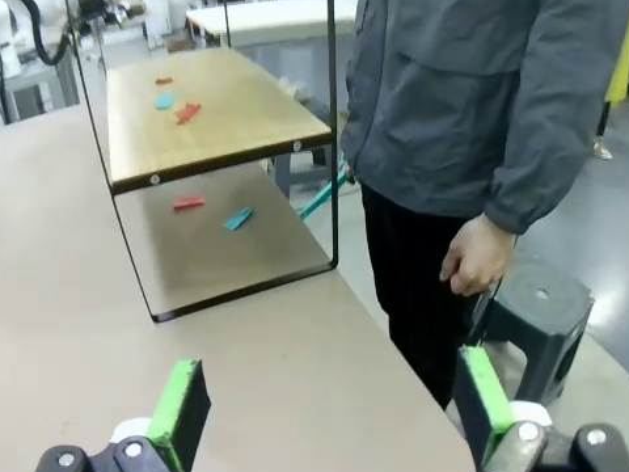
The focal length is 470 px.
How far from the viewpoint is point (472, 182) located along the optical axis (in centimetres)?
61.1

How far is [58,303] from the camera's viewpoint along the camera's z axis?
1.570 feet

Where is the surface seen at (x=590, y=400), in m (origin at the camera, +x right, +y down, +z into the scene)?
(0.851, 0.510, 1.223)

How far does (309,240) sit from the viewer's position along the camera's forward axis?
22.21 inches

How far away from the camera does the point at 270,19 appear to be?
79.74 inches

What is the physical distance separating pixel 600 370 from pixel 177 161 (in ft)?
4.88

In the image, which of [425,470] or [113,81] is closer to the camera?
[425,470]

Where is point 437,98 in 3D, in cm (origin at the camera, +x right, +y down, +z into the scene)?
(15.4, -17.2, 56.2)

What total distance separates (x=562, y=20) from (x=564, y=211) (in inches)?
75.12

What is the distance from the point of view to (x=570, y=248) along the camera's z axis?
183.4 centimetres

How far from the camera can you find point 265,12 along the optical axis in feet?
7.32

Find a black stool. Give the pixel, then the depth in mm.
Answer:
(533, 303), 1066 mm

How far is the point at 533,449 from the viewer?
8.6 cm

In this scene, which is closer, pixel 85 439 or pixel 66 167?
pixel 85 439

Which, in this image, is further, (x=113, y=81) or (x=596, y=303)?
(x=596, y=303)

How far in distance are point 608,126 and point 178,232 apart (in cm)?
340.9

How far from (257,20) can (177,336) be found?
194.2 centimetres

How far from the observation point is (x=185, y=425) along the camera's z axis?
11.4 centimetres
